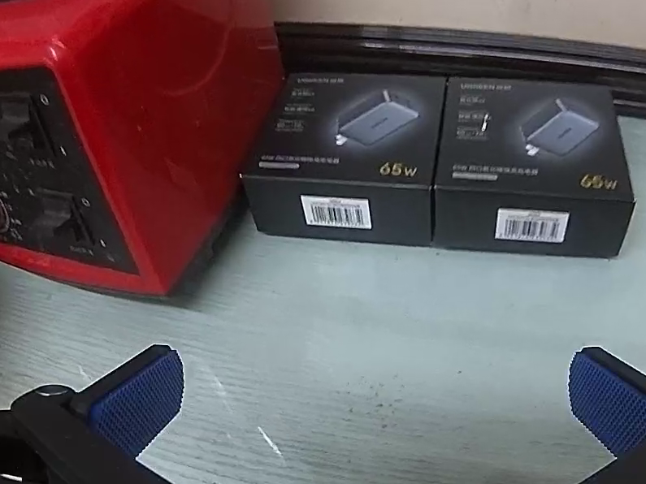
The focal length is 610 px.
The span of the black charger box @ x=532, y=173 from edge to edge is 3.9 in.
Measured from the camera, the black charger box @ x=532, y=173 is 11.6 in away.
